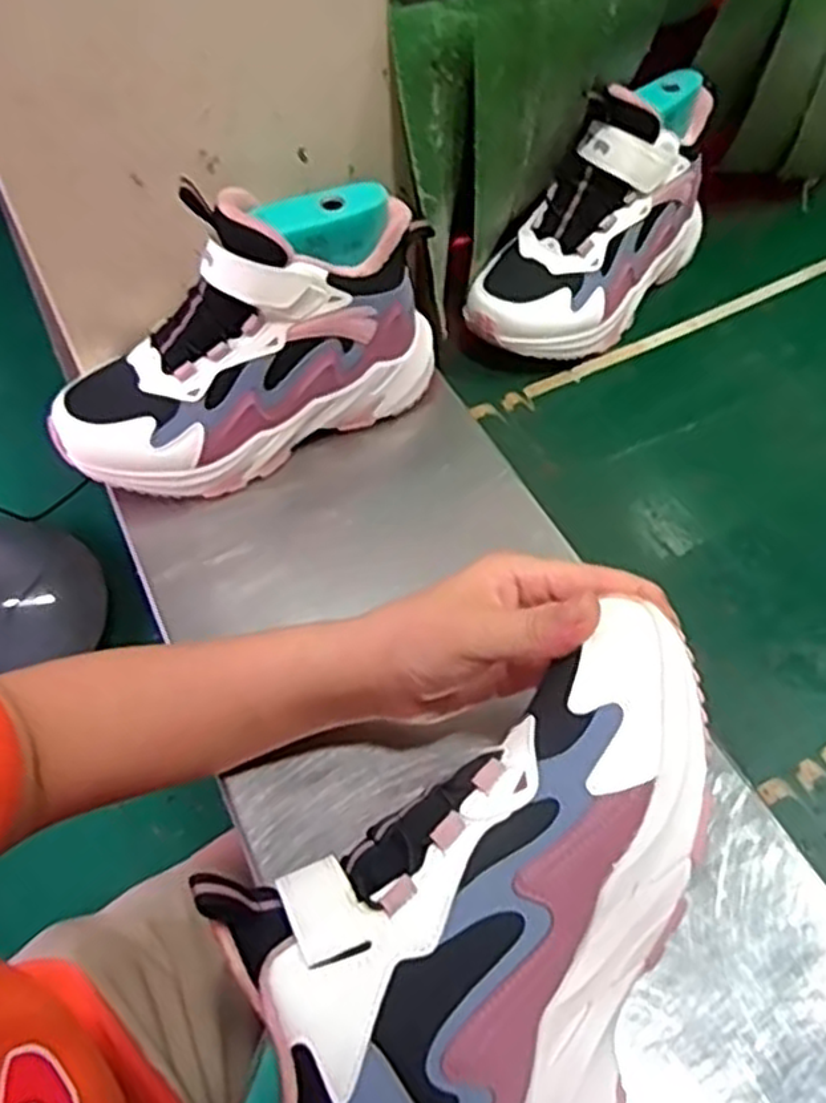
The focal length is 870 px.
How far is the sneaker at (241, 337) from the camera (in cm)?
51.8
